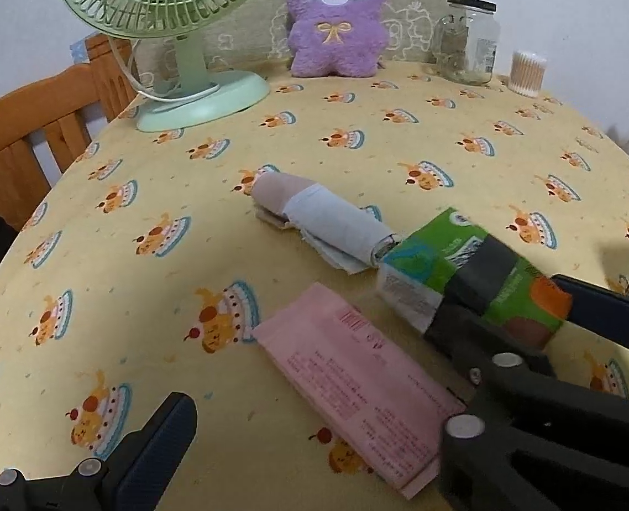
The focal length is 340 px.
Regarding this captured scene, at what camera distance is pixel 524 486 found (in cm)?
3.7

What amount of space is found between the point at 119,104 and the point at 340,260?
1.819 feet

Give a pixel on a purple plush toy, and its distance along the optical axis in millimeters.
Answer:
(337,17), 373 millimeters

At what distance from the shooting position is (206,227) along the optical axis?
0.20 metres

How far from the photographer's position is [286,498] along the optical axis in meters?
0.09

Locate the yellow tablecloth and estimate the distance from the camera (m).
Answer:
(166,300), 0.162 m

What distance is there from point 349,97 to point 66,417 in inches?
15.14

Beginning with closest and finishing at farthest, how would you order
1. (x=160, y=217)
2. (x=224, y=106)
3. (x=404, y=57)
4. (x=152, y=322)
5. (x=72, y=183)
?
(x=152, y=322) → (x=160, y=217) → (x=72, y=183) → (x=224, y=106) → (x=404, y=57)

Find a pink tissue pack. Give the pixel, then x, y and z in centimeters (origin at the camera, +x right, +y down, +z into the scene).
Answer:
(359, 394), at (1.6, 4.8, 11.2)

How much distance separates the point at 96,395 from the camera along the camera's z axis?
124 mm

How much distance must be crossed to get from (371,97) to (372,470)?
365 mm

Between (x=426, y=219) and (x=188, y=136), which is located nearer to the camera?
(x=426, y=219)

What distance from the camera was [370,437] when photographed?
0.333 ft

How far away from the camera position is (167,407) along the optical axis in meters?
0.09

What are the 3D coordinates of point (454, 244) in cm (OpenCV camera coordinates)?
(5.6, -0.5, 13.0)

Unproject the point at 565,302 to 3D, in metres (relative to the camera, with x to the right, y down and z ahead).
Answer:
(0.101, 0.016, 0.109)

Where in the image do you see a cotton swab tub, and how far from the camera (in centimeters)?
[528,73], 40.0 centimeters

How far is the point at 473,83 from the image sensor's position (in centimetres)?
42.3

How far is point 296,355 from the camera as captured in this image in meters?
0.12

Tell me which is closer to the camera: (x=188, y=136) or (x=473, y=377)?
(x=473, y=377)

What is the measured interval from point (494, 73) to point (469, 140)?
0.38 metres

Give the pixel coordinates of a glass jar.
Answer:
(467,42)
